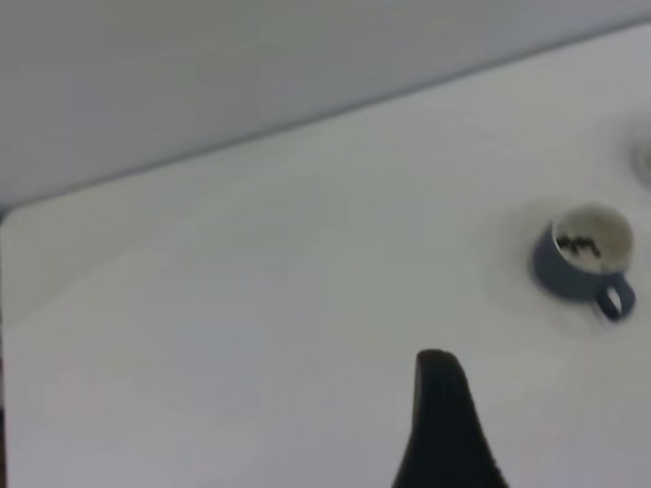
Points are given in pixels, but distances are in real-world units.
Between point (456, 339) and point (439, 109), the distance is 0.313 metres.
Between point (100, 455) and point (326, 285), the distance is 0.302 metres.
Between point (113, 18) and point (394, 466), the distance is 0.639 metres.
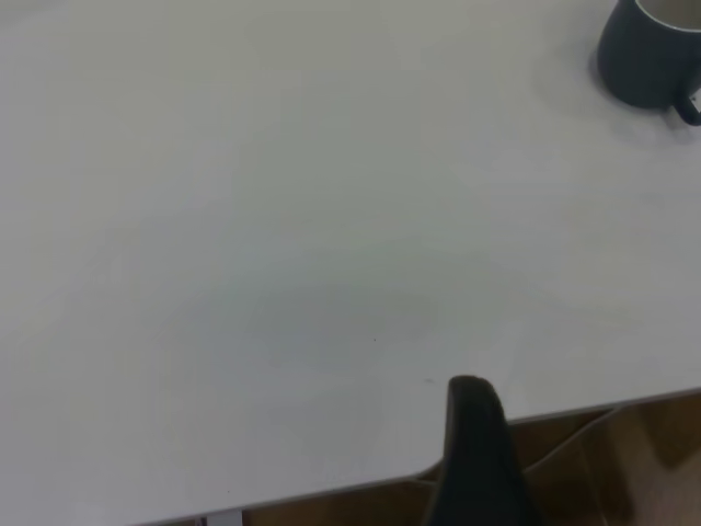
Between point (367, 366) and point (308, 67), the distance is 0.283 metres.
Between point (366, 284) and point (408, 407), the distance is 0.393 metres.
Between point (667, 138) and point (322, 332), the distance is 0.328 metres.
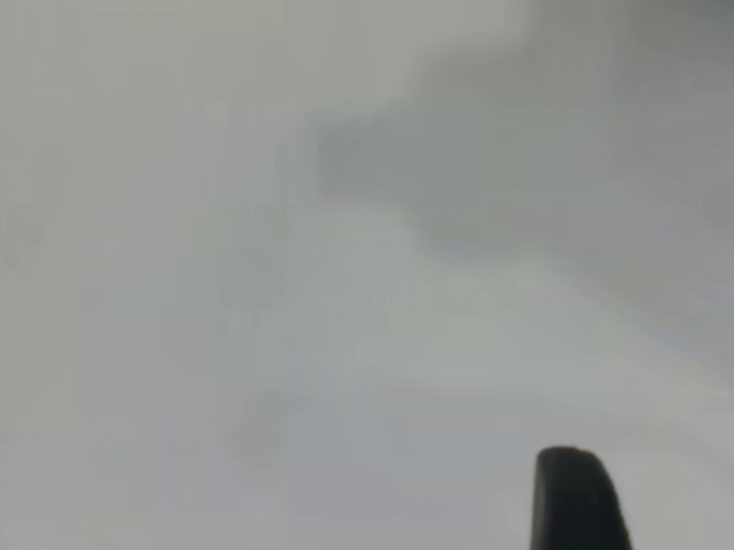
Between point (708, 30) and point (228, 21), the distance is 0.125 metres.
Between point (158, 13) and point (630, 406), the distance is 0.177 metres.
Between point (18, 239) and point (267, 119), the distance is 0.092 metres.
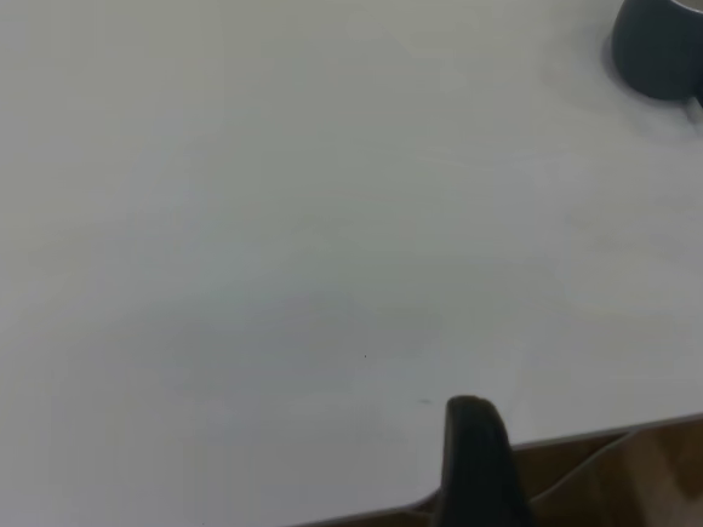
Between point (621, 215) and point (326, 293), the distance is 0.216 metres.
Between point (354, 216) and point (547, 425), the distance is 0.193 metres.
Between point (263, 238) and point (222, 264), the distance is 0.035 metres.
